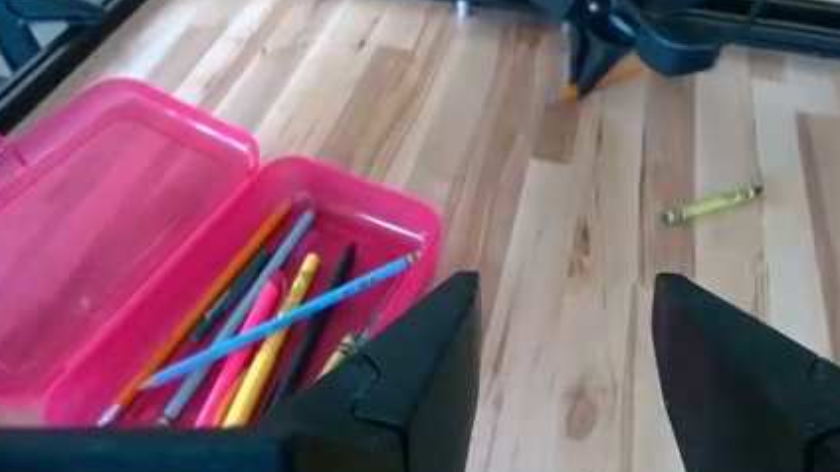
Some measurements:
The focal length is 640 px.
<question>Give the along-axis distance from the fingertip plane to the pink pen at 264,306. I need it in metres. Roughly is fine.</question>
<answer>roughly 0.25 m</answer>
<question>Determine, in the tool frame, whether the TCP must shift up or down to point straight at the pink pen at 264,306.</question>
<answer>down</answer>
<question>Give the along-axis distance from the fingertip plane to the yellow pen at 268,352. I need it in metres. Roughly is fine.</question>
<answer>roughly 0.23 m</answer>
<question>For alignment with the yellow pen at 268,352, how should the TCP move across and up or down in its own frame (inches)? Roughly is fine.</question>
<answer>left 6 in, down 6 in</answer>
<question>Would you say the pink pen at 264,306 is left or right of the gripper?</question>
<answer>left</answer>
